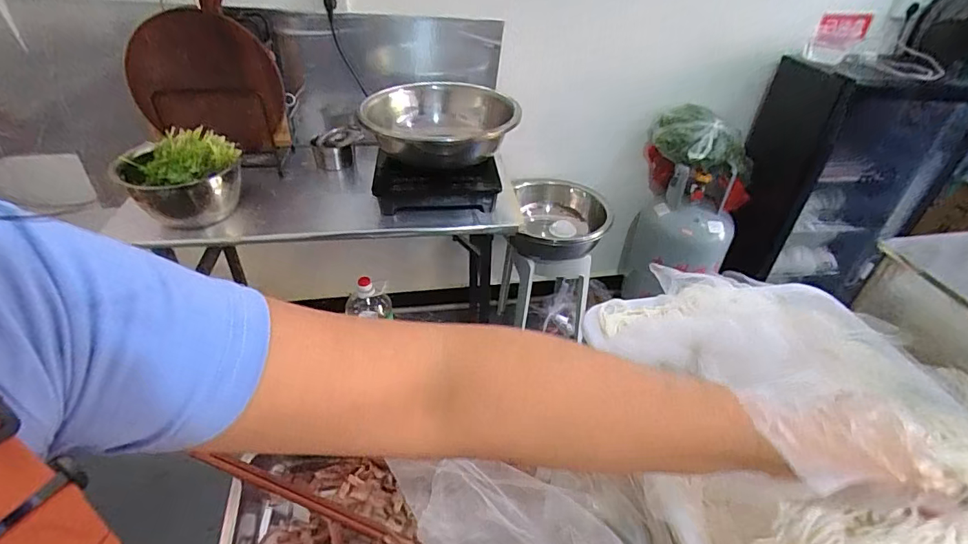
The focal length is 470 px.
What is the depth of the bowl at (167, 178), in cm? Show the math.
Edge pixels: (109, 173), (242, 173)
True span ≈ 31.0 cm
Apparent span = 242 − 109 = 133 px
Depth = focal length × true span ÷ apparent span = 470 × 31.0 ÷ 133 = 109.5 cm
